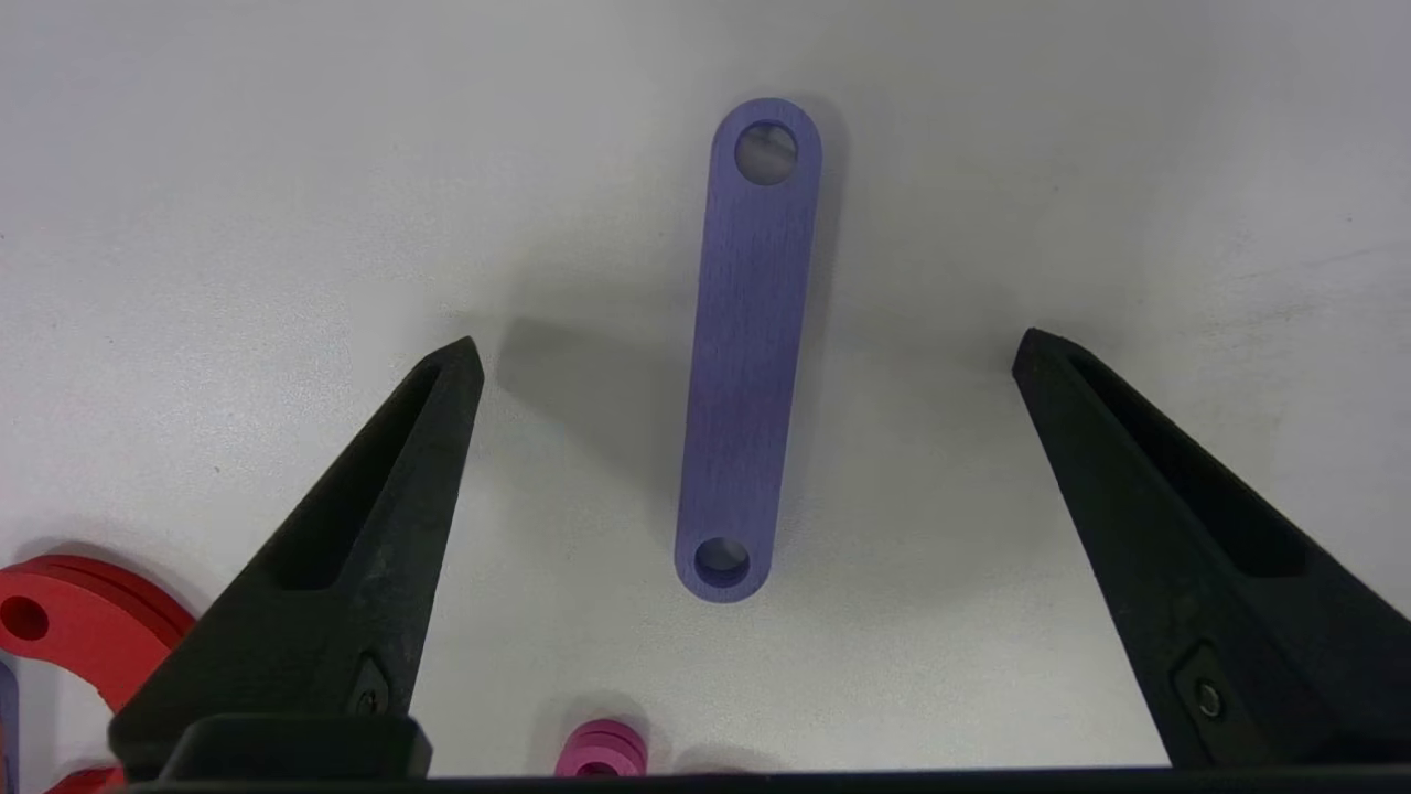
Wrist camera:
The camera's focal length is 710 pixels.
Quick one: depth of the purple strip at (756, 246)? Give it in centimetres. around 11.7 cm
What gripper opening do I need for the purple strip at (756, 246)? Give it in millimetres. around 17 mm
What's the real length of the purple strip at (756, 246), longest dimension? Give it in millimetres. around 88 mm
